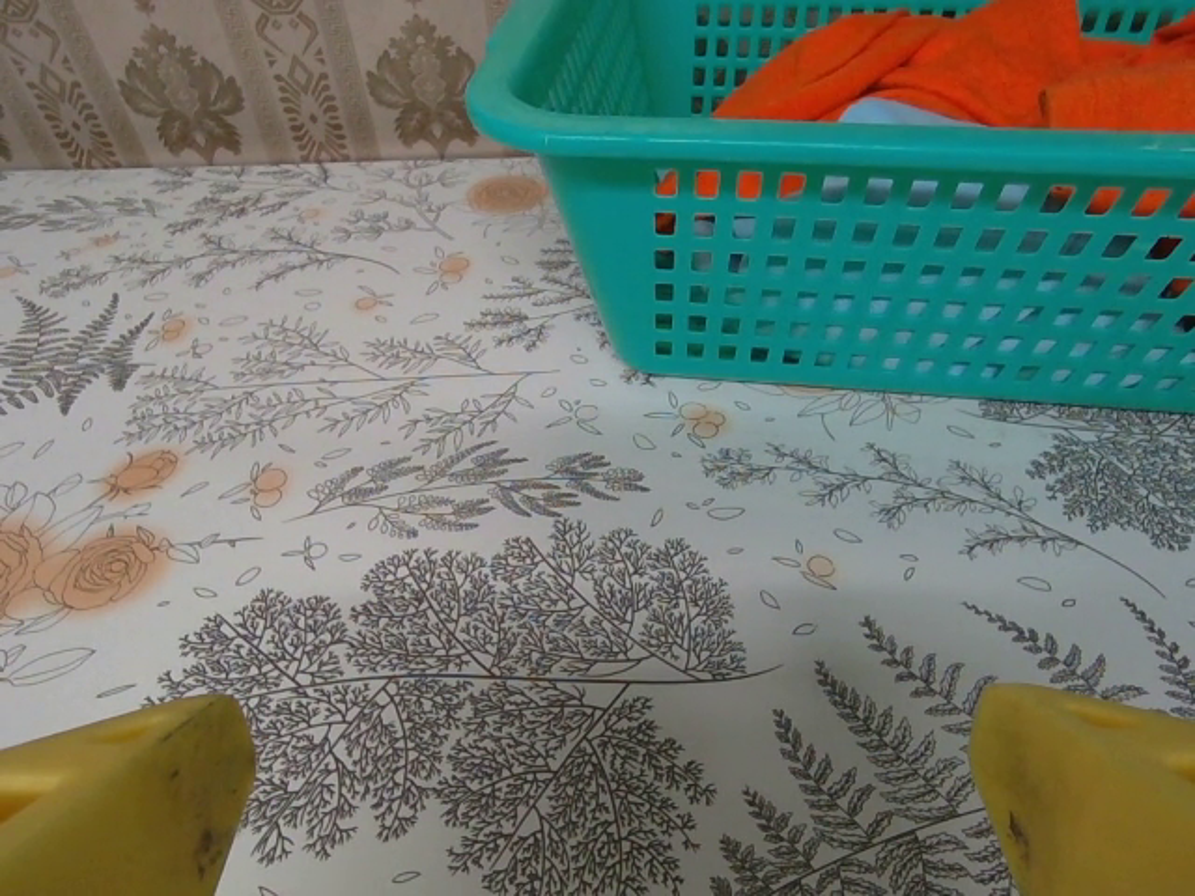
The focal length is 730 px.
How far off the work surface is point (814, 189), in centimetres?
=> 8.7 centimetres
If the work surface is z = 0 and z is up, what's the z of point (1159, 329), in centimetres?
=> 4.4 centimetres
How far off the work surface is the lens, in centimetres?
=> 17.7 centimetres
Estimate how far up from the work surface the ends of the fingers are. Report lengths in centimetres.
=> 8.5 centimetres
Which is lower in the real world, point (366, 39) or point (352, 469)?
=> Point (352, 469)
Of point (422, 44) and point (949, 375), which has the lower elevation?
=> Point (949, 375)
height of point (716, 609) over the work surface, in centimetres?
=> 0.0 centimetres
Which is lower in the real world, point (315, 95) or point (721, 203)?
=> Point (315, 95)
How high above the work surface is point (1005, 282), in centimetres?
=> 5.7 centimetres
